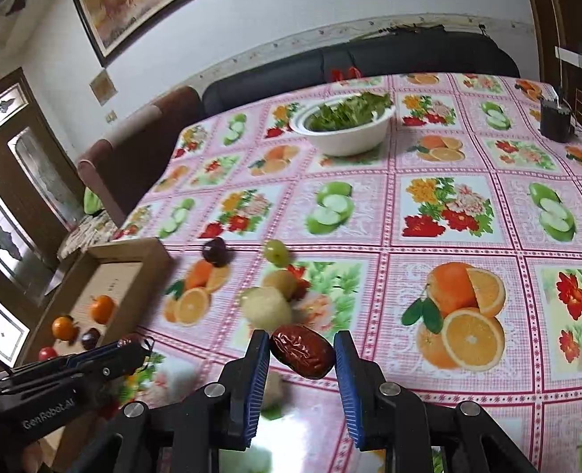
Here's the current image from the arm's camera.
What's the distance to the sofa near (380, 61) from the camera position? Tell me briefly. Approximately 1114 mm.
what is the distance from camera to point (296, 208) minus the distance to point (320, 365)
Tell me briefly. Roughly 201 mm farther from the camera.
Point (240, 159) — depth? Tell me briefly. That's 473 mm.
the depth at point (174, 182)? Tell me briefly. It's 510 mm away.
Which has the larger distance to the camera, point (501, 418) or point (99, 117)? Tell me briefly. point (99, 117)
